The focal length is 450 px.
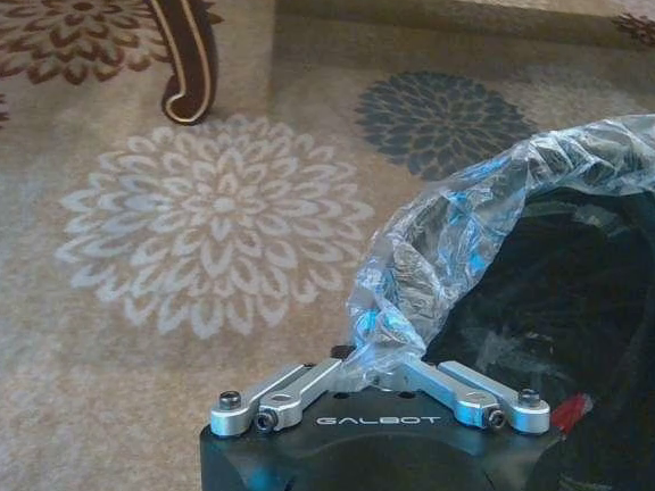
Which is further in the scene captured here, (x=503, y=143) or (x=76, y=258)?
(x=503, y=143)

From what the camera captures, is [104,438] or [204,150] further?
[204,150]

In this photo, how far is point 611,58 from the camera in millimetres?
1142

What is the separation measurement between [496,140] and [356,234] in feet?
1.28

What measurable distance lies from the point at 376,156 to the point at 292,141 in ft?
0.50

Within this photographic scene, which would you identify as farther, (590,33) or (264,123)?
(590,33)

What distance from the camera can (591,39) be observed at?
1201 mm

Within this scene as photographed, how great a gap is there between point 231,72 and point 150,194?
1.189 feet

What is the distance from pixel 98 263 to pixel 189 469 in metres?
0.30

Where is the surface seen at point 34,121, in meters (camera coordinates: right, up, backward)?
(-0.489, 0.208, -0.761)

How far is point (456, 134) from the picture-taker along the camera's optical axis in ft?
2.84

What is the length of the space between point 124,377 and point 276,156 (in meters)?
0.42

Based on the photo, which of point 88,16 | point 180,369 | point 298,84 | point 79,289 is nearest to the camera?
point 180,369

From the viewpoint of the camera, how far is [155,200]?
2.236 feet

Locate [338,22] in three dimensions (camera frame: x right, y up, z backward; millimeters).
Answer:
(27, 545, -1094)

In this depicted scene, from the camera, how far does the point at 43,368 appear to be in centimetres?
51.0

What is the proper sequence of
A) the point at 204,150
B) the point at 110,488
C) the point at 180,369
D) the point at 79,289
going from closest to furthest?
the point at 110,488, the point at 180,369, the point at 79,289, the point at 204,150

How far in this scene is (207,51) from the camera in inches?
27.77

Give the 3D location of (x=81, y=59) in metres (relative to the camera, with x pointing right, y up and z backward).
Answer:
(-0.477, 0.361, -0.882)

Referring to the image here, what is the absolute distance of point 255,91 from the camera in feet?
2.89

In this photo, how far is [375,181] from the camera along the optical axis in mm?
758

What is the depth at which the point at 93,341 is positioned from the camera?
0.54m

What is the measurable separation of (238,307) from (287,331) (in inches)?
2.84
